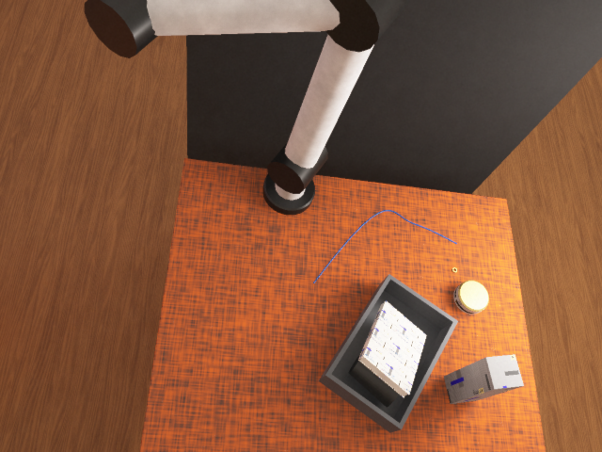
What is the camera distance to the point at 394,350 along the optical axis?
1.223 meters

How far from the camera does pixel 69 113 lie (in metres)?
2.317

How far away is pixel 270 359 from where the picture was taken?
126.2cm

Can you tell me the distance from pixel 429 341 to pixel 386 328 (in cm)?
16.6

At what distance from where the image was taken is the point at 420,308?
4.419 ft

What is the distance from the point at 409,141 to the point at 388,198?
195mm

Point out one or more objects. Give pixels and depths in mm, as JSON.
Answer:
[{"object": "can", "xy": [471, 297], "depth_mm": 1389}]

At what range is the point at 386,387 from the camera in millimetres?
1202

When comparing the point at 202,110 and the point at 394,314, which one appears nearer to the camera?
the point at 394,314

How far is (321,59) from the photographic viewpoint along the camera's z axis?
3.237 feet

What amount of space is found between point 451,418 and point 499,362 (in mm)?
232

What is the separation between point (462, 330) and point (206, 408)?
0.665m

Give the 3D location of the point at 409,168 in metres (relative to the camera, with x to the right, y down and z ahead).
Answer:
(0.344, -0.183, 1.710)

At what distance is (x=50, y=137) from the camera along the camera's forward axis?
225.0cm

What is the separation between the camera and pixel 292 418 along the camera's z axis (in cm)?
121.3

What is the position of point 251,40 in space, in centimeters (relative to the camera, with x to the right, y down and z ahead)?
(-11.4, -42.9, 124.7)

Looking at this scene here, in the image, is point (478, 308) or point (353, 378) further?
point (478, 308)

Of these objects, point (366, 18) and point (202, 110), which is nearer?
point (366, 18)
